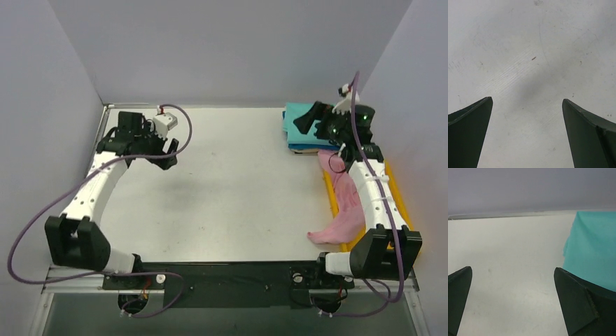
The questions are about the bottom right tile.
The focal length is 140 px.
Query: Is the teal shirt at pixel (598, 250) on the left or right of the gripper as seen in the photo?
Result: right
Query: Would the gripper still be short of the teal shirt at pixel (598, 250) after advancing 25 centimeters in the direction it points? (Y/N)
Result: N
